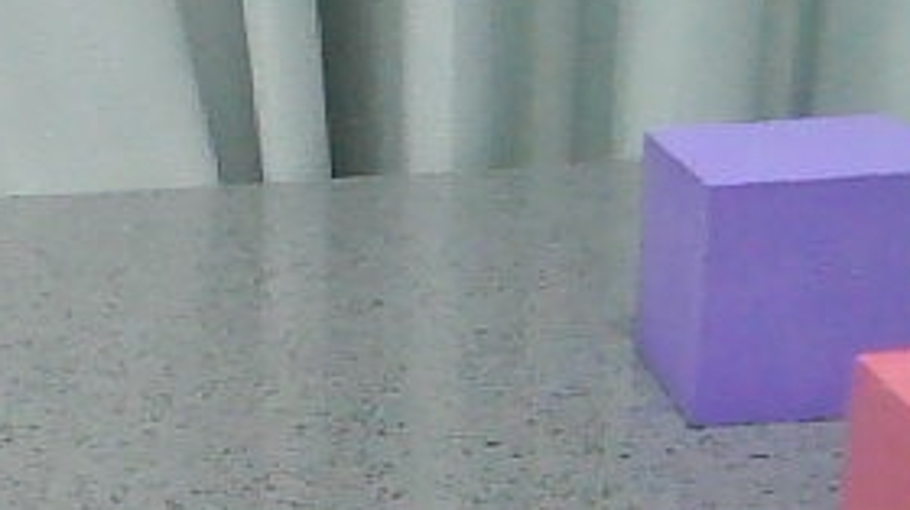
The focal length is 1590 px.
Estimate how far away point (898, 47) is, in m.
0.630
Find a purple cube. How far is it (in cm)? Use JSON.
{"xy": [801, 245], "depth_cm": 36.4}
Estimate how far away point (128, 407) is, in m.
0.420
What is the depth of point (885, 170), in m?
0.360
